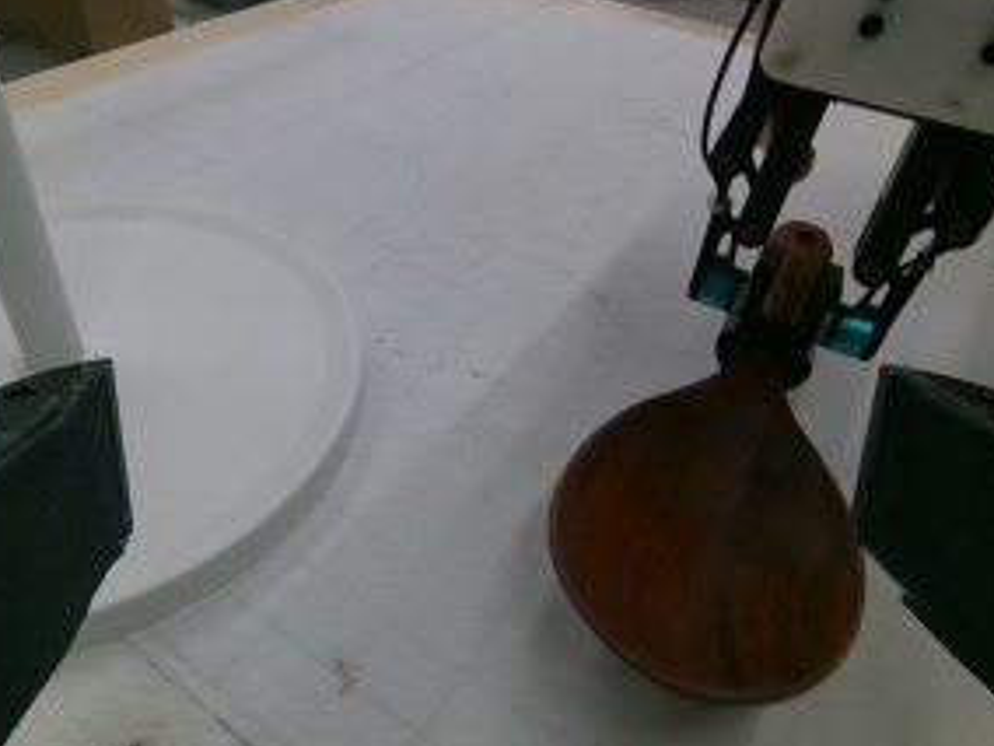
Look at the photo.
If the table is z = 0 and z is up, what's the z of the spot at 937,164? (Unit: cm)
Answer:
It's 9.7 cm up.
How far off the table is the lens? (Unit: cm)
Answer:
It's 17.7 cm up.
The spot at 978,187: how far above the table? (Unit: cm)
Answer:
It's 9.3 cm up.
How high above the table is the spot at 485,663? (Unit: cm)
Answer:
It's 0.0 cm up.
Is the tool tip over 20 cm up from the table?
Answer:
nope
